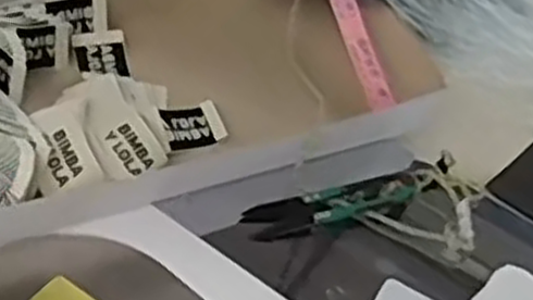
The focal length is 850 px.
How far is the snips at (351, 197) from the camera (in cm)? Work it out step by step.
Edge pixels: (251, 237), (438, 184)
Physical size: about 11.6 cm
Size in pixels = sqrt((438 - 251)^2 + (237 - 184)^2) = 194 px
Distance = focal length * physical size / size in pixels = 850 * 11.6 / 194 = 50.8 cm
